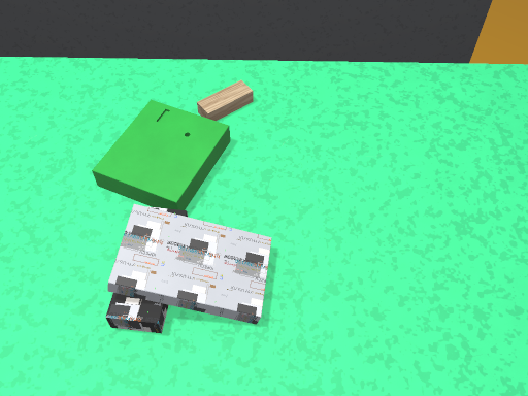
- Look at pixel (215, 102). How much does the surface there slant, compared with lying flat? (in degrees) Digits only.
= 1
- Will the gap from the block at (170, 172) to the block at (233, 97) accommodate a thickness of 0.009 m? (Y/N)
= Y
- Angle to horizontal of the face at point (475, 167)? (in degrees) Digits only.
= 0
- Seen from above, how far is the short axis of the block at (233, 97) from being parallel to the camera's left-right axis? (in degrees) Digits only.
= 53
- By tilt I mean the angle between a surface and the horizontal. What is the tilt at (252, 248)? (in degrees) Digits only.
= 14
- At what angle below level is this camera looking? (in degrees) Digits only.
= 53
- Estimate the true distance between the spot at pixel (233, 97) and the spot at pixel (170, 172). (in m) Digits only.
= 0.148
